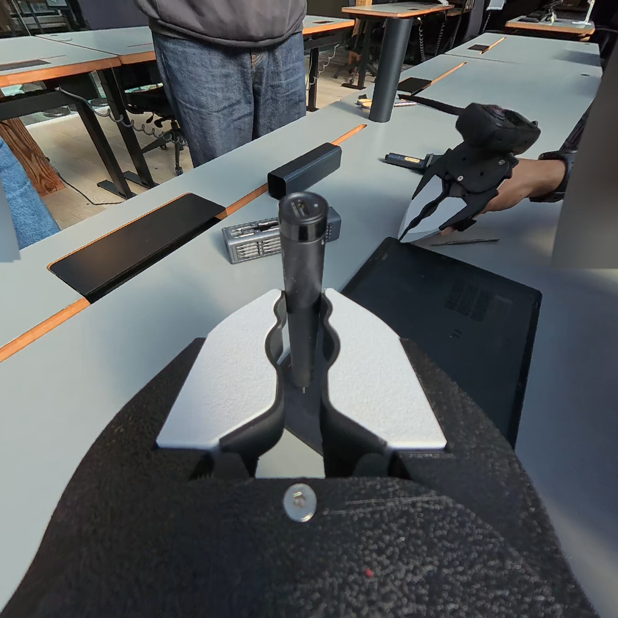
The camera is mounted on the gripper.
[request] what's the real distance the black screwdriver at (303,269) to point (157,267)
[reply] 0.345 metres
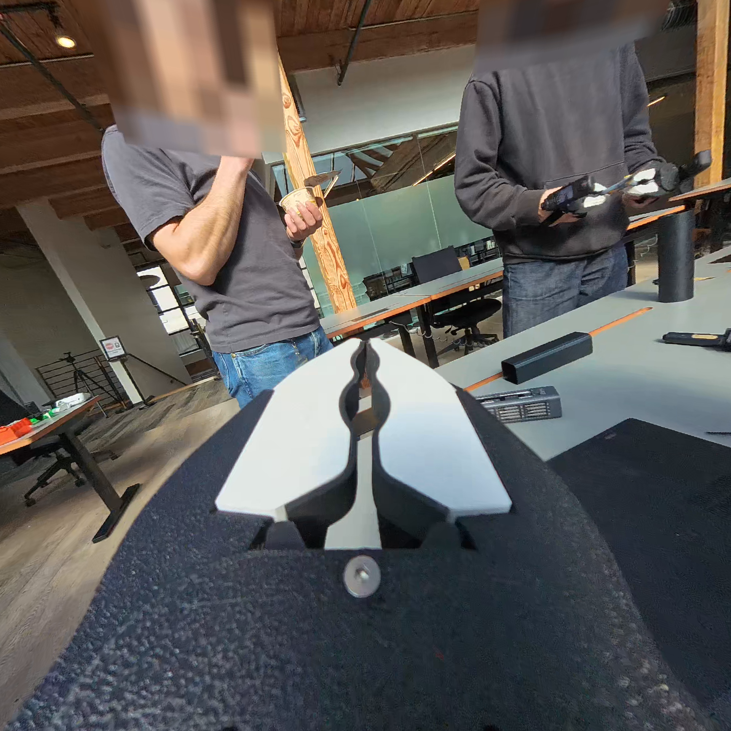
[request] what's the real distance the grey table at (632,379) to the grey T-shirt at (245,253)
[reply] 0.806 metres
